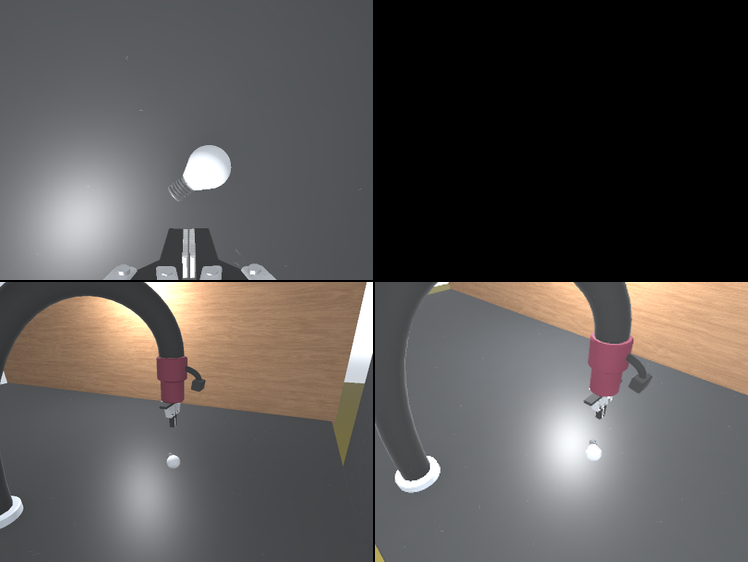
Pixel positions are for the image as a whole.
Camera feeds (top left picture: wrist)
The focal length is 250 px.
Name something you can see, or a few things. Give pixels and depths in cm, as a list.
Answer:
- bulb (202, 172): 19.3 cm

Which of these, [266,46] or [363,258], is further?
[363,258]

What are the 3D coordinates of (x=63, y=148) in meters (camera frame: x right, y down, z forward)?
(-0.118, 0.008, 0.222)

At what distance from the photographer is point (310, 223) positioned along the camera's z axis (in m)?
0.245

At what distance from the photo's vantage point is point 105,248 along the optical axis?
0.801ft

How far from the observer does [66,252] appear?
0.805 feet

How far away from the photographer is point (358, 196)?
0.241 m

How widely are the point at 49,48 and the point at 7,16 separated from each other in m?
0.070

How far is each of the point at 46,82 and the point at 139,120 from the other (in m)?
0.098

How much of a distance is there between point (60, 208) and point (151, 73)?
0.165 m

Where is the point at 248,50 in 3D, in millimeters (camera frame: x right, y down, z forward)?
(55, -79, 209)

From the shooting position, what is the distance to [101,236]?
0.241 m

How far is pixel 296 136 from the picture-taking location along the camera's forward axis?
0.226 metres

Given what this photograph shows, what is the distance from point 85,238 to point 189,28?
23.4 cm

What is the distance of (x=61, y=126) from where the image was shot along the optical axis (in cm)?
21.8

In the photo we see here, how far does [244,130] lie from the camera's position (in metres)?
0.223
